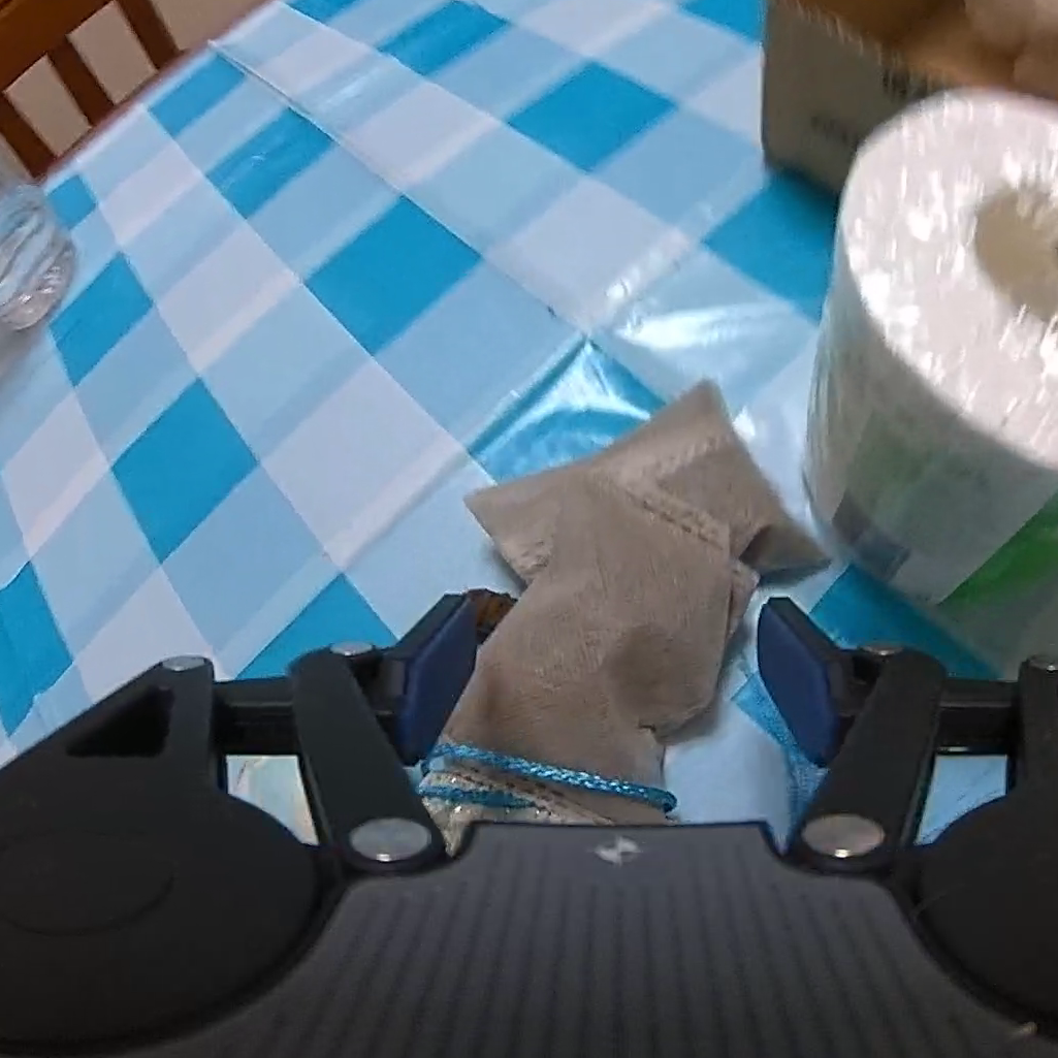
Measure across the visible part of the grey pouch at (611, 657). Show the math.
True span ≈ 8.4 cm
Opposite edges: (524, 478), (663, 764)
Span in pixels = sqrt((663 - 524)^2 + (764 - 478)^2) = 318 px
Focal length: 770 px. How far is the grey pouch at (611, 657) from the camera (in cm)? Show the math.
Distance from the camera = focal length * true span / span in pixels = 770 * 8.4 / 318 = 20.3 cm
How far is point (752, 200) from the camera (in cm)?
27.3
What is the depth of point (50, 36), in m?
0.495
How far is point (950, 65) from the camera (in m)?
0.281
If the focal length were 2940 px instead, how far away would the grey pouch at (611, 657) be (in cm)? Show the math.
Distance from the camera = focal length * true span / span in pixels = 2940 * 8.4 / 318 = 77.7 cm
